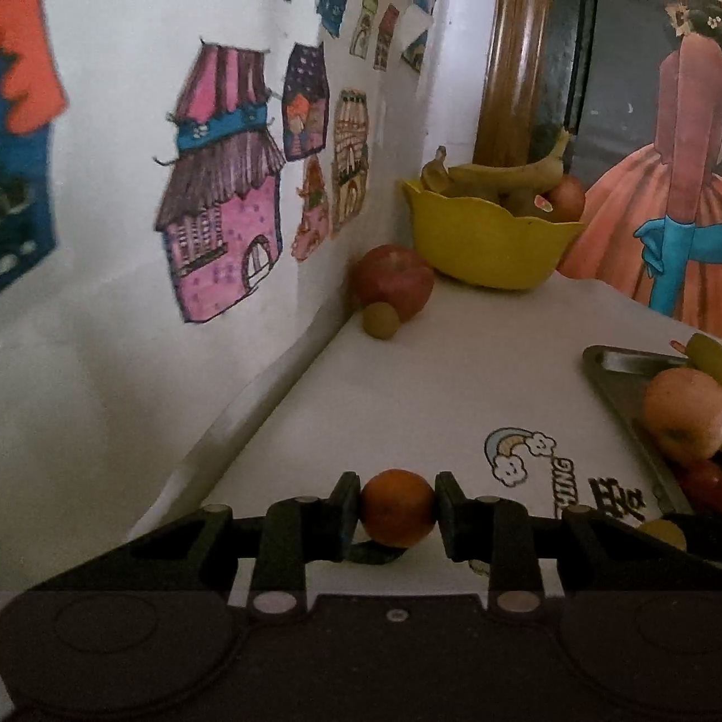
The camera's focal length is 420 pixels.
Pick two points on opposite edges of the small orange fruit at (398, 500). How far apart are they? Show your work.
Actual size ≈ 2.9 cm
Edges: (398, 469), (398, 548)
Size in pixels = 548 - 469 = 79 px
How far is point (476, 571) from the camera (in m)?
0.17
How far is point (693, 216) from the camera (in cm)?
64.6
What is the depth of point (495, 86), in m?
0.46
